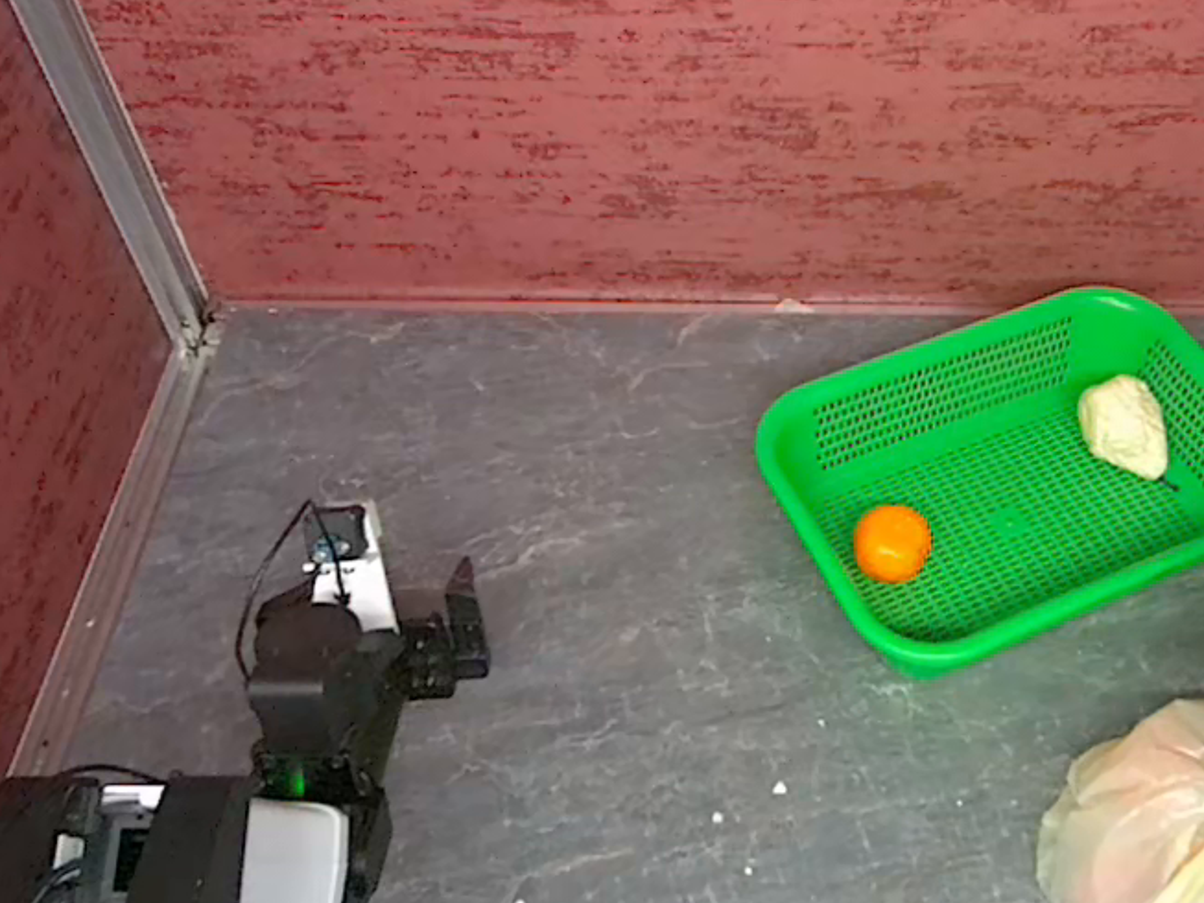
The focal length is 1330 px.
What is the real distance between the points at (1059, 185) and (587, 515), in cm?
49.5
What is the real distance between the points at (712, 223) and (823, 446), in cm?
24.3
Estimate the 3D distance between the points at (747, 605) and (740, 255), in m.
0.342
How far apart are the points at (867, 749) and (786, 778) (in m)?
0.066
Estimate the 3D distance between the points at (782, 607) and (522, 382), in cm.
33.3
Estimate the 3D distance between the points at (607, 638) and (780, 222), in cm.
40.9
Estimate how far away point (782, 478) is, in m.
1.010
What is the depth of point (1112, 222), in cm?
119.5
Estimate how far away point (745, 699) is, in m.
0.984
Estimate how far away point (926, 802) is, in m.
0.938
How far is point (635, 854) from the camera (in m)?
0.909
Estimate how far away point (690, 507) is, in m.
1.104
